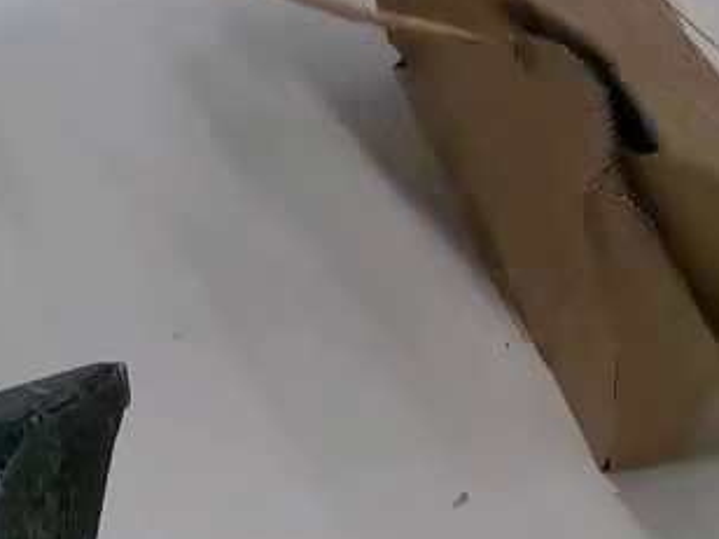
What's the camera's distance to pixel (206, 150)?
13.5 inches
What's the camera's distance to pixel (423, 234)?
12.7 inches
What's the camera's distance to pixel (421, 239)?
12.6 inches
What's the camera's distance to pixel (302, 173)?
13.3 inches
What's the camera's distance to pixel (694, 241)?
8.8 inches
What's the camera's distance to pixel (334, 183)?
13.2 inches
